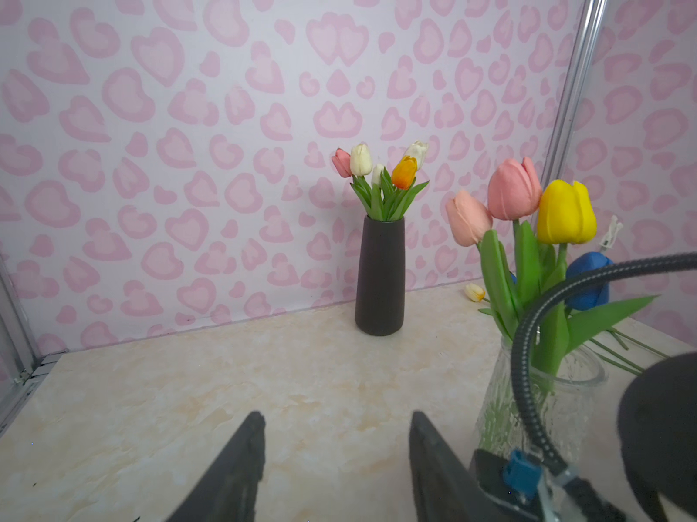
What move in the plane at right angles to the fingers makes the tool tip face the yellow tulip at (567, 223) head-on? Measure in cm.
16.4 centimetres to the right and 1.9 centimetres up
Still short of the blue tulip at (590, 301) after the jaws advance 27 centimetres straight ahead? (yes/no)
no
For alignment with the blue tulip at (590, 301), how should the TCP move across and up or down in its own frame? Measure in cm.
19.1 centimetres to the right and 3.4 centimetres down
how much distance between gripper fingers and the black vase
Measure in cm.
44.0 centimetres
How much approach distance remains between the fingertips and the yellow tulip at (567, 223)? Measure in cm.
12.7 centimetres
